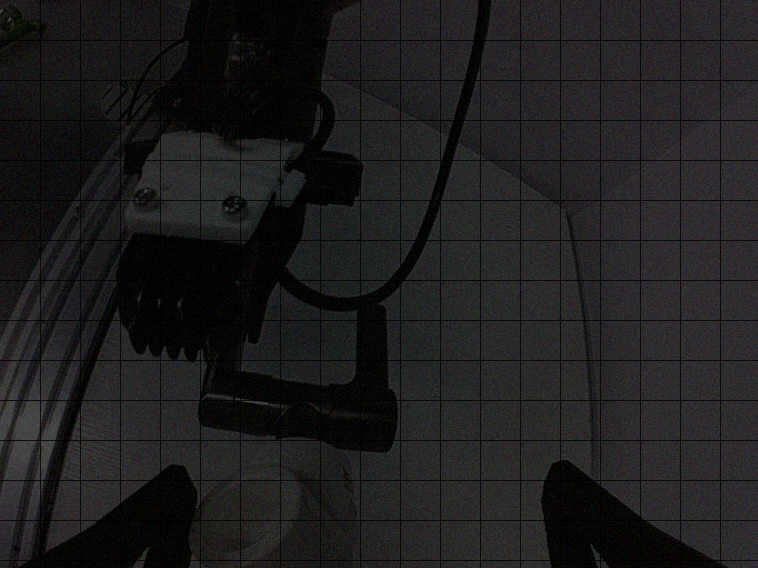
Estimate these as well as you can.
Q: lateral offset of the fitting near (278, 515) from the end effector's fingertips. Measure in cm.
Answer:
left: 2.7
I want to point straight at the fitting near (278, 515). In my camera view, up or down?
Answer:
down
